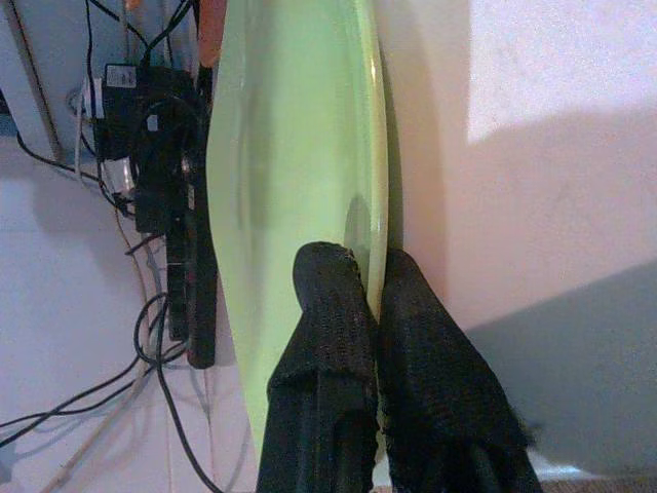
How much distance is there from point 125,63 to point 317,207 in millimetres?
523

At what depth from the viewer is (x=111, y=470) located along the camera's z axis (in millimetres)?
487

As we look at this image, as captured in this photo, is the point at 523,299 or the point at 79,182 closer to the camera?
the point at 523,299

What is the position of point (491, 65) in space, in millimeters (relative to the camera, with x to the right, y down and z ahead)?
(31, -36, 79)

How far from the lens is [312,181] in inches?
5.66

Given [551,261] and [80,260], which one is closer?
[551,261]

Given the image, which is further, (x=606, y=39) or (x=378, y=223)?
(x=378, y=223)

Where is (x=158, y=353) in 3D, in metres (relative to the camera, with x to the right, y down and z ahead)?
(-0.221, 0.132, 0.520)

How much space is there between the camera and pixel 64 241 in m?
0.585

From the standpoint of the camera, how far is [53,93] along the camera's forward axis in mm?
560

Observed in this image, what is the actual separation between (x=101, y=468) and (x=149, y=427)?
65 millimetres

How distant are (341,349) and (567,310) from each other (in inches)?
1.49

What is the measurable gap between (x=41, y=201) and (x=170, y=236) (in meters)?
0.324

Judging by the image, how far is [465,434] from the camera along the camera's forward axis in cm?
5.7

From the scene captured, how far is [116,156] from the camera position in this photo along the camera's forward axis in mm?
511

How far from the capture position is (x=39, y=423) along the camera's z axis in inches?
18.98

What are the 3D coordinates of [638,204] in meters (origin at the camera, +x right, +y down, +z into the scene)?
(0.045, -0.007, 0.059)

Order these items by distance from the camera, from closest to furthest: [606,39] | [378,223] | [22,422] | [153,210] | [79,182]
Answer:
[606,39] < [378,223] < [153,210] < [22,422] < [79,182]

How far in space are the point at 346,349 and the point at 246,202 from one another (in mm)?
171

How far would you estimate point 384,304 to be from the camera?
3.15 inches

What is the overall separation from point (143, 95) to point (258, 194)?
14.83 inches

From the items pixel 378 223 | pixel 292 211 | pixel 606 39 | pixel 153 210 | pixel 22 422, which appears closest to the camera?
pixel 606 39

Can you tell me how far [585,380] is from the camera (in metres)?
0.065
